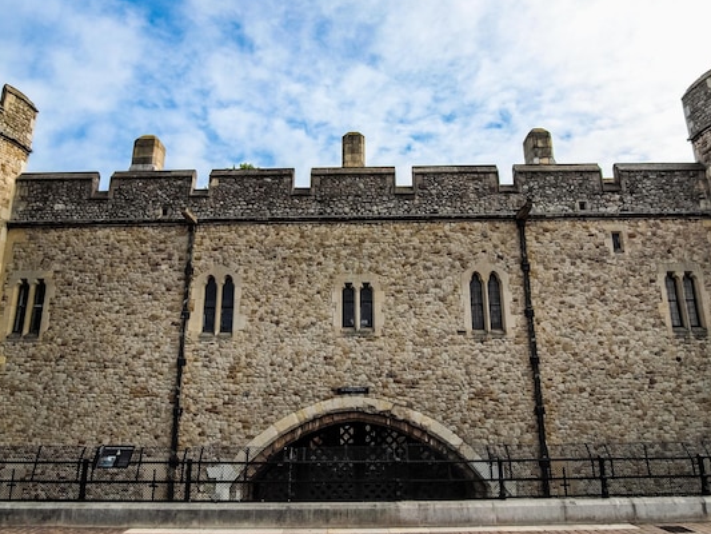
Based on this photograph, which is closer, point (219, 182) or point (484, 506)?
point (484, 506)

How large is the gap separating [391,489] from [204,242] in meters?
7.23

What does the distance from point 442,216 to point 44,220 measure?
32.6 ft

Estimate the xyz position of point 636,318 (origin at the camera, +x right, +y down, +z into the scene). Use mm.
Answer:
(6503, 1181, 11952)

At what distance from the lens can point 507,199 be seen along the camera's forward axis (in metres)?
12.8

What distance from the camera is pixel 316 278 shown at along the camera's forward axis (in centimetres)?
1243

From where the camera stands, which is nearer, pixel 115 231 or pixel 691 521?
pixel 691 521

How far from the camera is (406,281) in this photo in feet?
40.6

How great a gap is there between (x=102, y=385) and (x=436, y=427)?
760 centimetres

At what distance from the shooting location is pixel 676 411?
1132 cm

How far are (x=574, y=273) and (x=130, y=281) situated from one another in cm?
1067

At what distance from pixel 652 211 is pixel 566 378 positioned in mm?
4731

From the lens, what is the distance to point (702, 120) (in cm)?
1289

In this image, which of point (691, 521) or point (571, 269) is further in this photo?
point (571, 269)

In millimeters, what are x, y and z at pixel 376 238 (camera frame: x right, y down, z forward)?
(524, -711, 12662)

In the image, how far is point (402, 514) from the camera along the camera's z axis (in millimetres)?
7253

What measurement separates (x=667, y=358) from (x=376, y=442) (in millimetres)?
6819

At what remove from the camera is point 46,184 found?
1315 centimetres

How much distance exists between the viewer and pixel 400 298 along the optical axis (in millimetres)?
12257

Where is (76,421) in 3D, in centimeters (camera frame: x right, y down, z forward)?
(-621, 343, 1153)

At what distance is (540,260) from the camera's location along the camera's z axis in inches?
488
